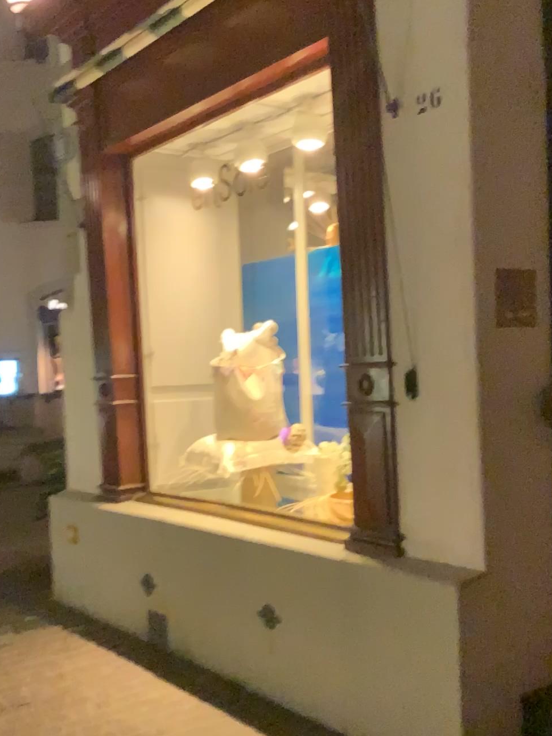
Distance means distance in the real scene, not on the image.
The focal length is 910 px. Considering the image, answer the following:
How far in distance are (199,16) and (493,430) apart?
2.54 m

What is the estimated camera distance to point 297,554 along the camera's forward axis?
3791 millimetres

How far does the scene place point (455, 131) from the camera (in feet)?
10.3

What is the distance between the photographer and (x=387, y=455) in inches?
143

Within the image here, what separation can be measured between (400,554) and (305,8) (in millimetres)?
2262

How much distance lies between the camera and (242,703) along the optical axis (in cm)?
388

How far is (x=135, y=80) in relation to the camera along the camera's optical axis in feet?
16.5

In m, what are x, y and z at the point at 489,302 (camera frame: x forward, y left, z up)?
(3.13, -0.73, 0.22)

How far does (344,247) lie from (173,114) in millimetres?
1699

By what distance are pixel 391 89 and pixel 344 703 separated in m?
2.36

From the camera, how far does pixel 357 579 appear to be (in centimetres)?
349

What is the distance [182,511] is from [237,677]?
3.19 feet

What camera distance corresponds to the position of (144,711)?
383cm

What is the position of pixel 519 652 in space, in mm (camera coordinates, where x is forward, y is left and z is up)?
(3196, -861, -1006)

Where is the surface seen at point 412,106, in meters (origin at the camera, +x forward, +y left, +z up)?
(3.31, -0.49, 0.94)

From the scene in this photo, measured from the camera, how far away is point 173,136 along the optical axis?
494cm

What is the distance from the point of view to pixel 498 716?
122 inches

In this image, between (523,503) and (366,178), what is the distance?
1.38 m
